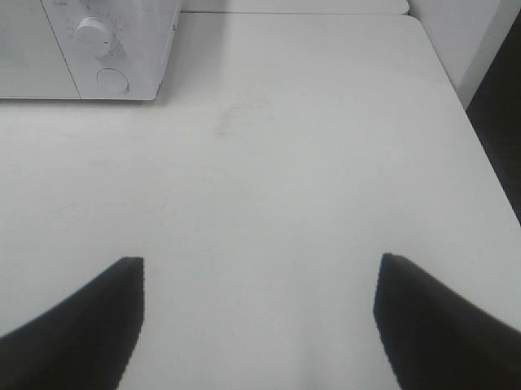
**what's the forward distance to the microwave at x=67, y=49 from the fingertips along the gripper's axis
In centimetres, please. No need to be exact. Answer in JSON.**
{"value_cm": 38}

**Is the microwave at x=67, y=49 left or right of the gripper, and by how much (centimetres)? No need to be exact. Answer in JSON. Positive means right.**
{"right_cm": -21}

**fingertips to the button at x=112, y=80 under 65 cm? Answer in JSON.**
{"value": true}

**the knob at x=94, y=36 less than 20 cm from the end effector fingertips
Answer in JSON.**
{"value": false}

